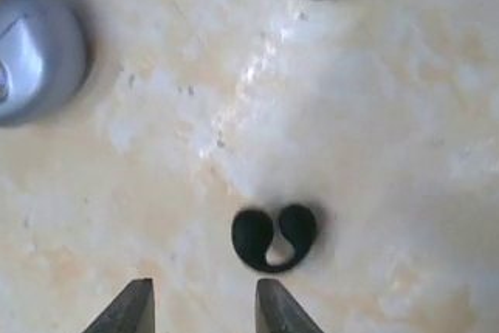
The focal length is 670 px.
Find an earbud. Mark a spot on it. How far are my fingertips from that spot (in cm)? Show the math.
Where the fingertips would meet: at (205, 292), depth ~ 14.9 cm
Earbud: at (253, 225), depth ~ 21.8 cm
Ahead = object depth - fingertip depth = 21.8 - 14.9 = 6.9 cm
Right of the fingertips ~ 1.4 cm
Down from the fingertips ~ -1.2 cm
Total distance = sqrt(ahead**2 + right**2 + down**2) = sqrt(6.9**2 + 1.4**2 + (-1.2)**2) = 7.1 cm
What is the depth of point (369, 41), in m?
0.197
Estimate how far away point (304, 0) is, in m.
0.207
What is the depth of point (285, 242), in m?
0.218
